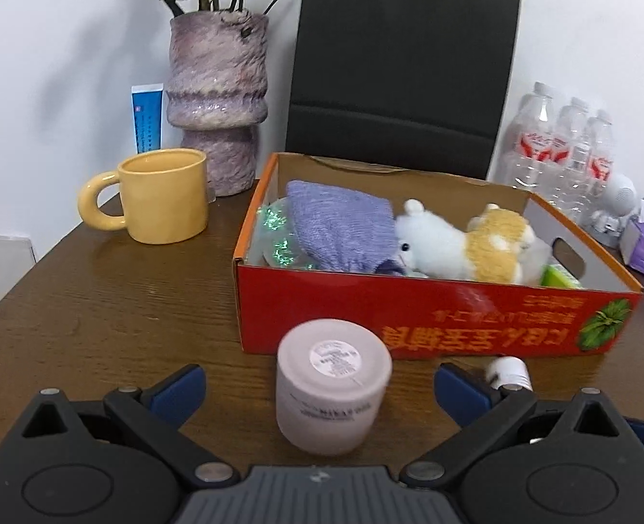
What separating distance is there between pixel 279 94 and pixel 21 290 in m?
0.417

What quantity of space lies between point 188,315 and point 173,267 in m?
0.072

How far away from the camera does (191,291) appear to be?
0.925ft

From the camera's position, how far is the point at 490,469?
55mm

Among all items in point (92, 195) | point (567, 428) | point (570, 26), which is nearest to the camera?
point (567, 428)

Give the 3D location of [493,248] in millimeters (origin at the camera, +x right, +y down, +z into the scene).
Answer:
(139, -12, 269)

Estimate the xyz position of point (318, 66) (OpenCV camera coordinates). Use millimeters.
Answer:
(-4, -218, 361)

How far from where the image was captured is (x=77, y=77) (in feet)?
1.499

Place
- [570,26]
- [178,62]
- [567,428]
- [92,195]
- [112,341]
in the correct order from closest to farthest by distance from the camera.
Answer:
[567,428]
[112,341]
[92,195]
[178,62]
[570,26]

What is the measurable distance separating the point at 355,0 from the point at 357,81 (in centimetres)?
9.9

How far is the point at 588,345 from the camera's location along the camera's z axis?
243 millimetres

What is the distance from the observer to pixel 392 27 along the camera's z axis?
0.336 m

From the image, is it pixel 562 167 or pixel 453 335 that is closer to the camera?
pixel 453 335

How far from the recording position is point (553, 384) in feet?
0.733

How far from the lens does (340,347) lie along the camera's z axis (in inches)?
6.94

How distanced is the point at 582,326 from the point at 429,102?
0.290 meters

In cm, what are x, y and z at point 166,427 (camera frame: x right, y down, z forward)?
(-3.6, 3.8, 7.2)

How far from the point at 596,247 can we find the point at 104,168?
0.729 m

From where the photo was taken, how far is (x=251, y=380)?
0.213 metres

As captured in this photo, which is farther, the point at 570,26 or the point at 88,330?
the point at 570,26

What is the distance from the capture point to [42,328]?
0.716 feet

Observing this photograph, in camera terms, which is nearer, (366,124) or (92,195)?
(92,195)

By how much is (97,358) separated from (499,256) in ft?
1.018
